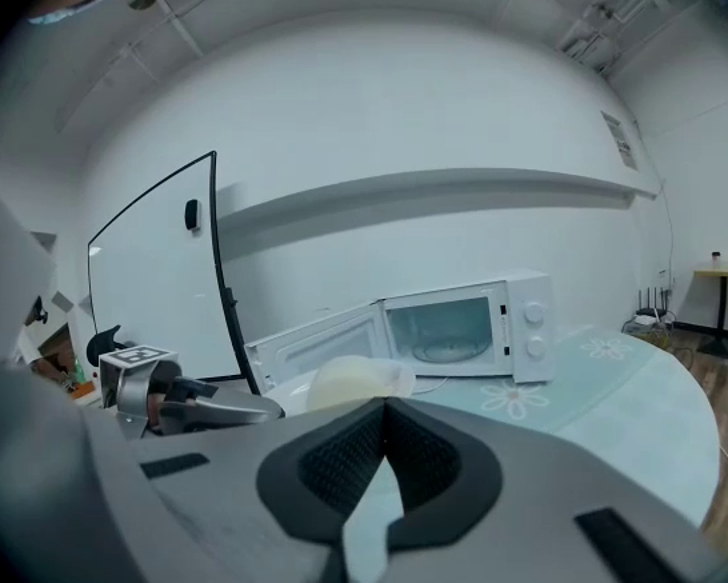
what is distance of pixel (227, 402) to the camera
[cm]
14.7

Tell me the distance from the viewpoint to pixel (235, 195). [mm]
783

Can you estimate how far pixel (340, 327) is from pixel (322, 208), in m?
0.688

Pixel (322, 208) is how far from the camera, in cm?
92.6

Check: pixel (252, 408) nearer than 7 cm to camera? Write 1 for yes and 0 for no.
0

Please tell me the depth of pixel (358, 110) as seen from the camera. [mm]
752

